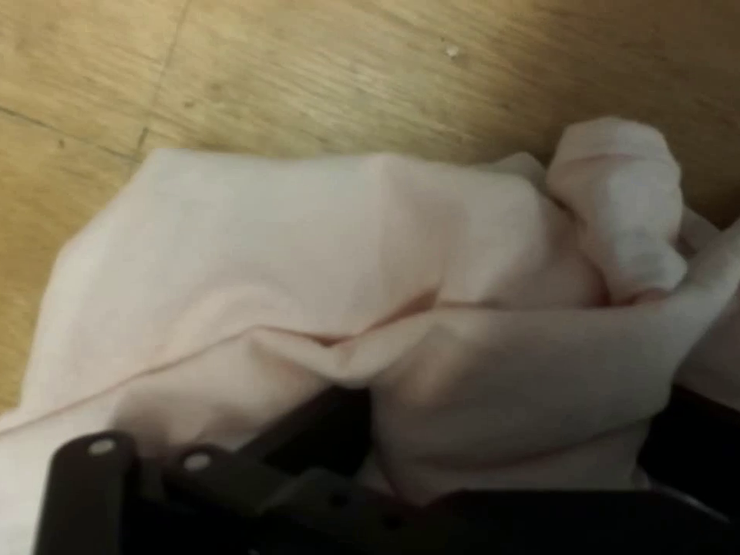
Would you say point x=301, y=186 sits under 20 cm away from the camera? (Y/N)
Answer:
Y
Tell me the distance between point x=267, y=237 and point x=186, y=25. Report lengths in centimetres. Digits only.
Answer:
5.6
How far from point x=418, y=237 is point x=146, y=264 in centimetres? Digits only.
Answer:
6.9
what is distance of point x=432, y=339 to the camera
Report lengths in centimetres. Digits only.
Answer:
13.5
